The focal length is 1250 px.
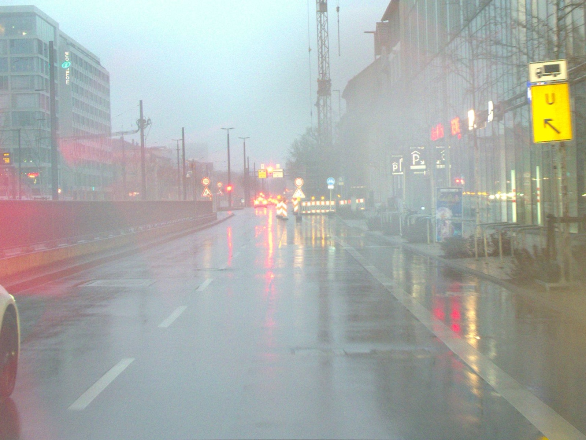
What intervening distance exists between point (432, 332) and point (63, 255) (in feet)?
30.9

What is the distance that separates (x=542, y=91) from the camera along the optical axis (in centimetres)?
1945

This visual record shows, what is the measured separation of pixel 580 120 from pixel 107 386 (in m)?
11.3

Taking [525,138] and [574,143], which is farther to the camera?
[574,143]

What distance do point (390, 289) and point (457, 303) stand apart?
42.0 inches

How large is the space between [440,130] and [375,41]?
1714 mm

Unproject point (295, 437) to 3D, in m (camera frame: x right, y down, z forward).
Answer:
(0.01, 1.34, 7.79)

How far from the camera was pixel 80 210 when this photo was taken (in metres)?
29.1

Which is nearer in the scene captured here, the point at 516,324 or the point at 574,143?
the point at 516,324

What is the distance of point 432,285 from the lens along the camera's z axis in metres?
19.7

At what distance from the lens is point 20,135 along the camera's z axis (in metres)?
52.0

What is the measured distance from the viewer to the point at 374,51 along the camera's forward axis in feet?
64.9

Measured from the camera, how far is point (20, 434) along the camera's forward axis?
783cm

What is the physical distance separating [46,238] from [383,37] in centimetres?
900

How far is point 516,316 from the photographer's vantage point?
19540mm

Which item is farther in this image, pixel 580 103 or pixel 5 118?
pixel 5 118

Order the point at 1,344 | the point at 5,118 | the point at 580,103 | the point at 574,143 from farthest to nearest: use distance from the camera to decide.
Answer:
1. the point at 5,118
2. the point at 574,143
3. the point at 580,103
4. the point at 1,344

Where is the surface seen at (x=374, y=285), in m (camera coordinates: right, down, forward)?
(1.28, 1.03, 19.77)

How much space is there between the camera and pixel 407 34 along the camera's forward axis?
770 inches

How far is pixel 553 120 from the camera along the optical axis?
765 inches

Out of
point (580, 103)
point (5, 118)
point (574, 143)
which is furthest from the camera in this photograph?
point (5, 118)

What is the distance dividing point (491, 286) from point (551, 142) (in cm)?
241

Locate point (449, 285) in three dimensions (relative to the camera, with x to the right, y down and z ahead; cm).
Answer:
(246, 103, 1976)
